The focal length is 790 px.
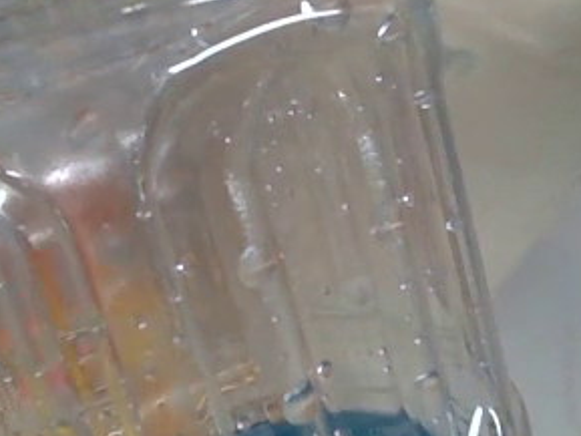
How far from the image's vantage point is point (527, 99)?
0.34 meters

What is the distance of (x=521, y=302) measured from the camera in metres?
0.59

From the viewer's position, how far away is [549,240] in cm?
66.0

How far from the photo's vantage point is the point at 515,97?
0.33 metres

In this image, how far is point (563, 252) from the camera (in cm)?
65.3

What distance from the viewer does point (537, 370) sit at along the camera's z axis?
0.54 metres

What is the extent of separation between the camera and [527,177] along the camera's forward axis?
376mm

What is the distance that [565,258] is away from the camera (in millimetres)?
646

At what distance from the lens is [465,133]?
13.73 inches
